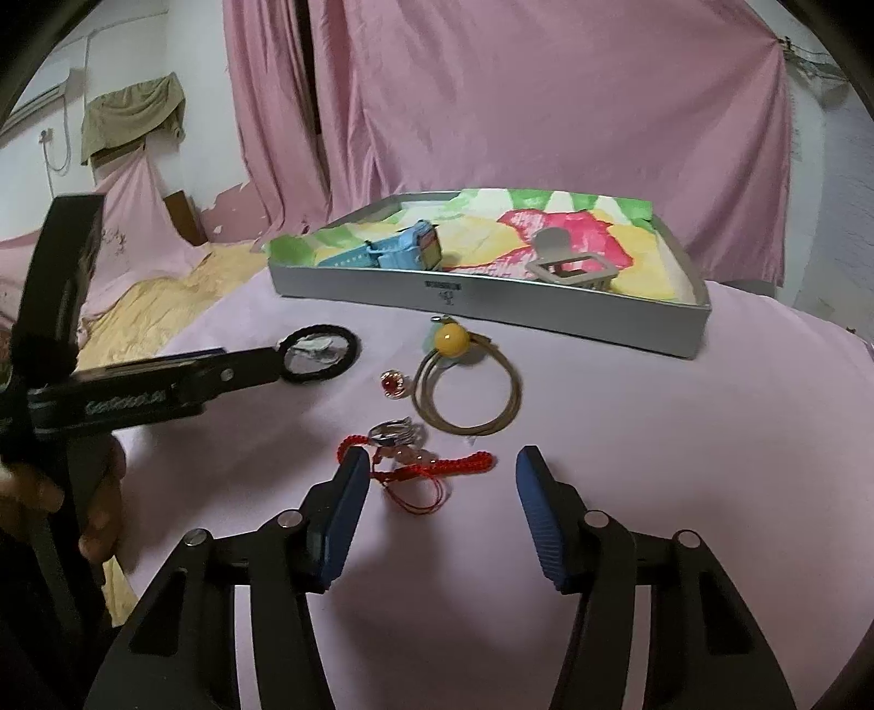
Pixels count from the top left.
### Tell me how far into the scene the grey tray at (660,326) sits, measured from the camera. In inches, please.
6.2 inches

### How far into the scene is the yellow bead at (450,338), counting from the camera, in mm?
170 millimeters

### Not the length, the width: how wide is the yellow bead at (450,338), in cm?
1.8 centimeters

